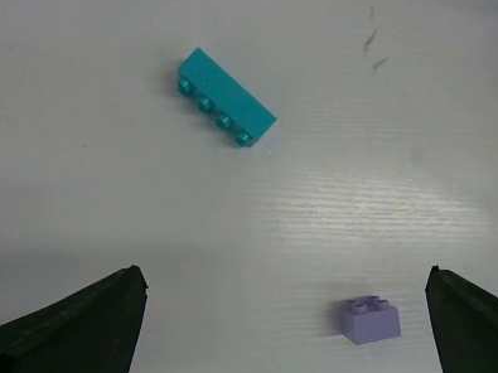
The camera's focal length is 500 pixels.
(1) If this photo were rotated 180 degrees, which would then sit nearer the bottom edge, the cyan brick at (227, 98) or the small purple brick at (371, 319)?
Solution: The cyan brick.
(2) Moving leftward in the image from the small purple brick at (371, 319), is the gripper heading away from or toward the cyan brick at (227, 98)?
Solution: Toward.
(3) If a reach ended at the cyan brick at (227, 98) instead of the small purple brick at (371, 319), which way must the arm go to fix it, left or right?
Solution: Right.
